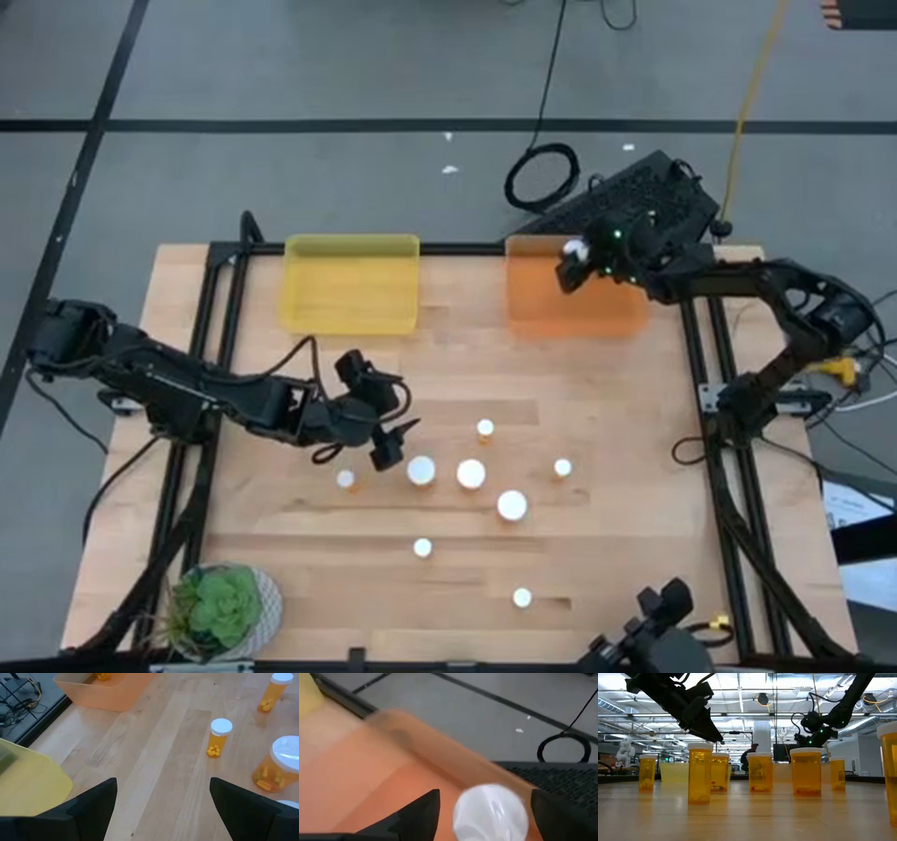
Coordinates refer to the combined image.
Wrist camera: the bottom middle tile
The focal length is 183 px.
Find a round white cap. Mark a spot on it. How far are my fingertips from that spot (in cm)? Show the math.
Where the fingertips would meet: at (485, 795), depth ~ 10.9 cm
Round white cap: at (490, 823), depth ~ 10.4 cm
Forward = object depth - fingertip depth = 10.4 - 10.9 = -0.5 cm
Right of the fingertips ~ 0.3 cm
Down from the fingertips ~ 1.5 cm
Distance = sqrt(forward**2 + right**2 + down**2) = sqrt((-0.5)**2 + 0.3**2 + 1.5**2) = 1.6 cm
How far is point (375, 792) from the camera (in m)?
0.191
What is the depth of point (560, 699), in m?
1.545
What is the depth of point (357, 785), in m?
0.197
